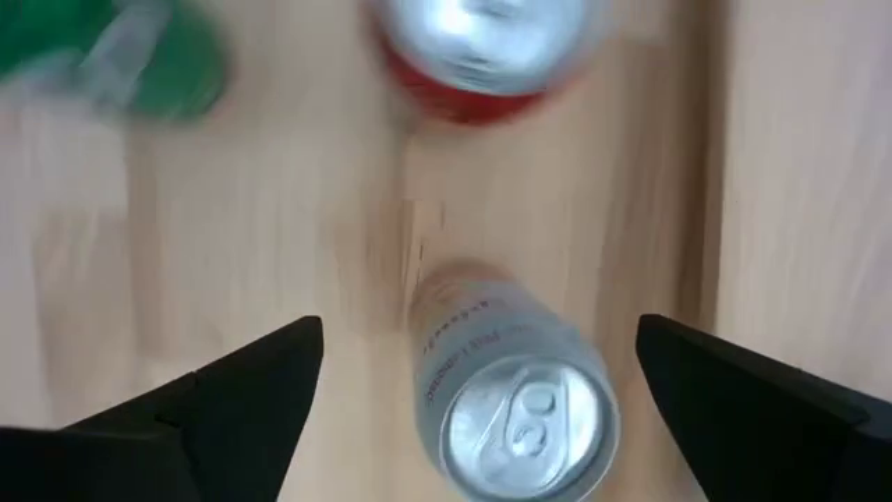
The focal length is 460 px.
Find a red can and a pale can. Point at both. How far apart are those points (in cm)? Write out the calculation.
Red can: at (478, 53), depth ≈ 10.9 cm
Pale can: at (516, 398), depth ≈ 12.4 cm
Gap across the image ≈ 8.8 cm
Depth gap = 12.4 - 10.9 = 1.5 cm
Total distance = √(gap across the image² + depth gap²) = √(8.8² + 1.5²) = 8.9 cm
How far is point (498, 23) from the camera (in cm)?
10.8
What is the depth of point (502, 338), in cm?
13.3
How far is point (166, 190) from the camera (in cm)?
22.1
